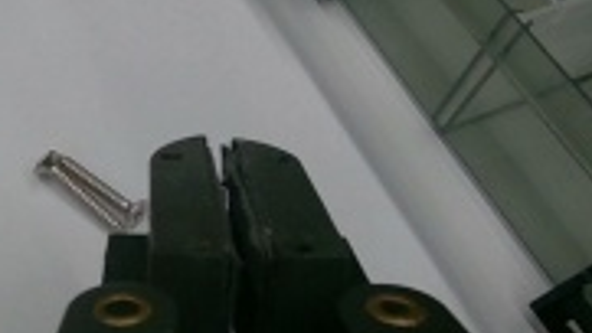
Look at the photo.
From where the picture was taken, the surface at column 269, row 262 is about 7.7 centimeters away.
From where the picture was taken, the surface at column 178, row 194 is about 8.7 centimeters away.
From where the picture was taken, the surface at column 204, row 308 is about 7.7 centimeters away.
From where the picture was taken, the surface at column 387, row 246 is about 16.6 centimeters away.
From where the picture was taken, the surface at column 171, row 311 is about 7.0 centimeters away.
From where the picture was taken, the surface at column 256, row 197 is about 8.8 centimeters away.
